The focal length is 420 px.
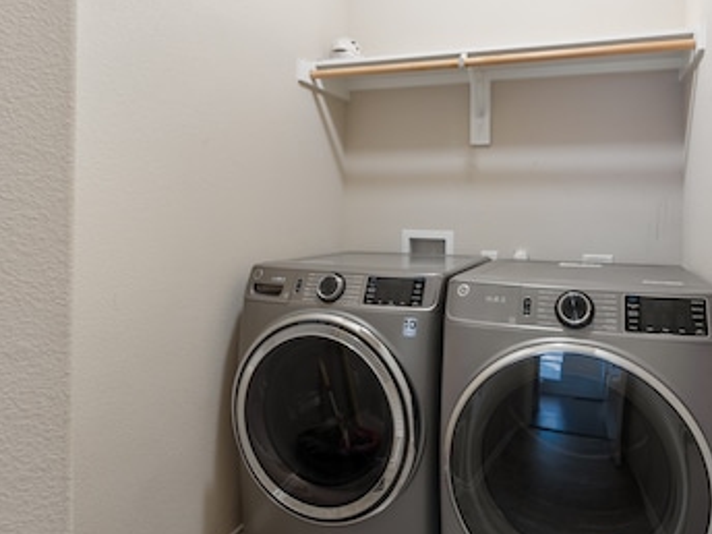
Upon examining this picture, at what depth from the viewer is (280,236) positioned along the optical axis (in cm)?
165

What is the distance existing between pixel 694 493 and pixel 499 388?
0.46 meters

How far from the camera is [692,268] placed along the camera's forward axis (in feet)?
3.91

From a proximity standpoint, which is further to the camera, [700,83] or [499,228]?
[499,228]

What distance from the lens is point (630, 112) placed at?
1.38 meters

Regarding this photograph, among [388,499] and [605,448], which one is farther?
[388,499]

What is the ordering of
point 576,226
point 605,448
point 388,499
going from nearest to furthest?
point 605,448, point 388,499, point 576,226

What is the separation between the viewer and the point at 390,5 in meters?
1.84

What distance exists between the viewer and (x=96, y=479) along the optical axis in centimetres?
118

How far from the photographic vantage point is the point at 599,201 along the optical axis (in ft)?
4.82

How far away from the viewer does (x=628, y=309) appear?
868 mm

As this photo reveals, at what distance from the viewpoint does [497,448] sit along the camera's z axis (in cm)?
104

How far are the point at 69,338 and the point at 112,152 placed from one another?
661 millimetres

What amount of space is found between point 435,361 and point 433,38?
140cm

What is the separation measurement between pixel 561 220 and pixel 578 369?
0.84 m

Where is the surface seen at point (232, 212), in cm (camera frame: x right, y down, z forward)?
(-34, -18, 146)

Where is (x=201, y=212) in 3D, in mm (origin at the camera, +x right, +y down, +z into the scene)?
(-400, -166, 1361)

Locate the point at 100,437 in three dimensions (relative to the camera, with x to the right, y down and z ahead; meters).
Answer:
(-0.53, 0.38, 1.18)

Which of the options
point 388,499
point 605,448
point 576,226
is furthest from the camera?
point 576,226

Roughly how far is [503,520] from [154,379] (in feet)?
3.14

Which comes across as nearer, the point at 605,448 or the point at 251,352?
the point at 605,448

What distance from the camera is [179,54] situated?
4.15 ft

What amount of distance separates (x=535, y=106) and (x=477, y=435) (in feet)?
4.17
